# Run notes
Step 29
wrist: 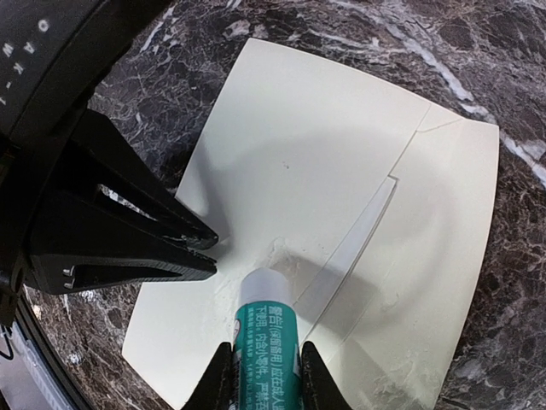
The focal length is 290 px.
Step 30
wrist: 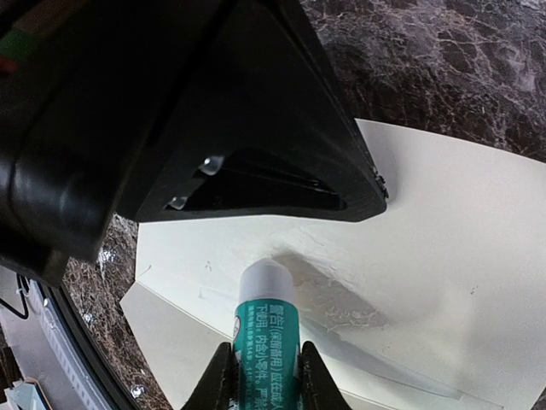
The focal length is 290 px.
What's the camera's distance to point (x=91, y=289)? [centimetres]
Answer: Estimated at 20.2 centimeters.
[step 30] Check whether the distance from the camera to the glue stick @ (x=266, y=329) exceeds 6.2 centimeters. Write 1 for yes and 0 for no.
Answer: 1
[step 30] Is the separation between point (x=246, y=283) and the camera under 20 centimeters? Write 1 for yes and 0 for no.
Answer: 1
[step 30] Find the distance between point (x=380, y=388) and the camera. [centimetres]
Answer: Approximately 9.8 centimeters.
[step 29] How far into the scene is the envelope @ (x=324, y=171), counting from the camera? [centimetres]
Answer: About 12.0 centimeters from the camera.
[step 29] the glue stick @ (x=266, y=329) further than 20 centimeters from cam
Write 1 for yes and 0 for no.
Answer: 0
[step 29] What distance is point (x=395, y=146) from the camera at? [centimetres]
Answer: About 10.8 centimeters.
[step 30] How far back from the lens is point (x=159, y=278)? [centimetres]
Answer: About 15.7 centimeters.
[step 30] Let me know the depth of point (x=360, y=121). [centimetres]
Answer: Close to 10.3 centimeters.
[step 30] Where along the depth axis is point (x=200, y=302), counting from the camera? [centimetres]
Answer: 14.2 centimeters.
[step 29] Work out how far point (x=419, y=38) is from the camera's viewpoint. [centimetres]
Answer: That's 10.2 centimeters.
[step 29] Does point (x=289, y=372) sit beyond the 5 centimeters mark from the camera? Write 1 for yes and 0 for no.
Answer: 1
